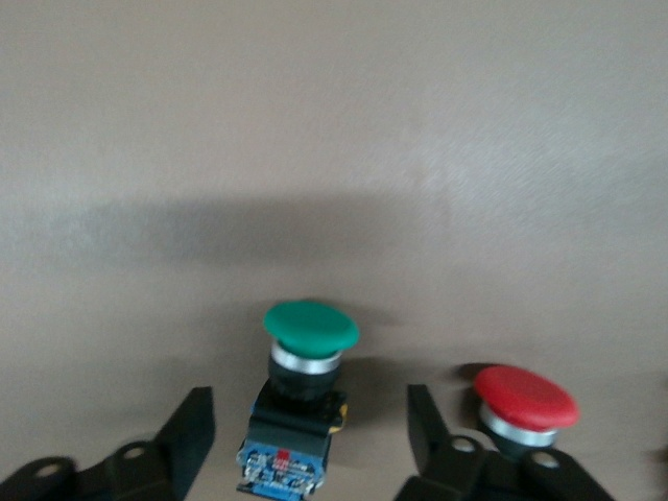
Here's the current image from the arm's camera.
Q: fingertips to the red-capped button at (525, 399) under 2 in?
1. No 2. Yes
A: 1.
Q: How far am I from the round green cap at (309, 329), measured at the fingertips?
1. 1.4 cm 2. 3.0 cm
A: 2.
